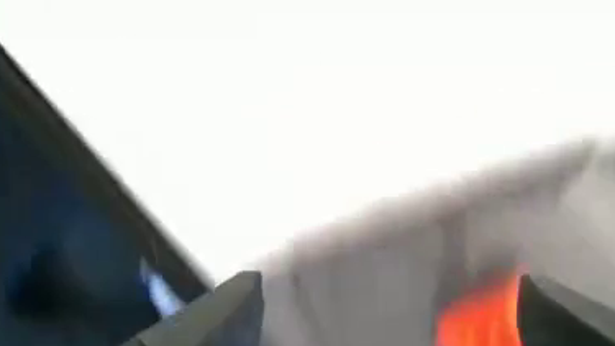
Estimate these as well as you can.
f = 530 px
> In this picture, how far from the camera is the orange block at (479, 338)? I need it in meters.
~0.255 meters
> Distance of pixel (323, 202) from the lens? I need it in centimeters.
~26.4 centimeters
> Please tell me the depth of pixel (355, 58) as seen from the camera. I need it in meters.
~0.247 meters
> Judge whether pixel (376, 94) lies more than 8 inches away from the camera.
Yep
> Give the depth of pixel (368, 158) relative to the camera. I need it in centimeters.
~25.4 centimeters
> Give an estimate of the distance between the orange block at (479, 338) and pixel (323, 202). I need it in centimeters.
~10.2 centimeters
